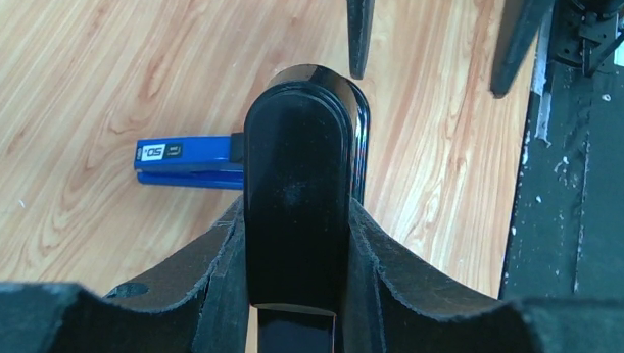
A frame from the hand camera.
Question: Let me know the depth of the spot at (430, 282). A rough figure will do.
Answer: About 8 cm

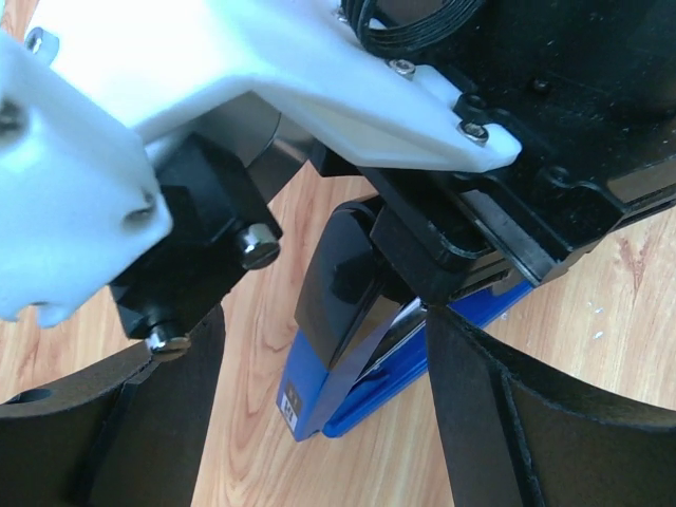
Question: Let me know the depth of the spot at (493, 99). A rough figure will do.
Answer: About 8 cm

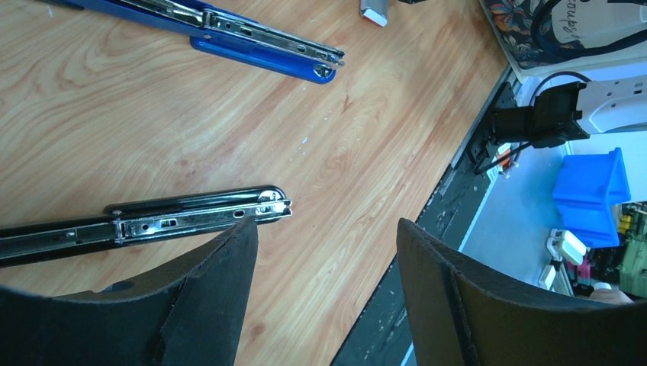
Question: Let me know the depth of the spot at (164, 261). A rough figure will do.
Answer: About 27 cm

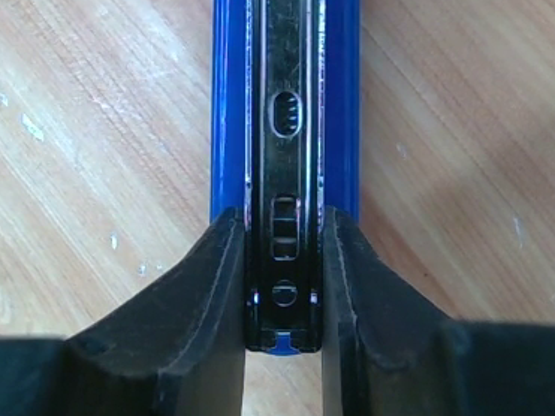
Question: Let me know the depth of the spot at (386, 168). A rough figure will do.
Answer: About 16 cm

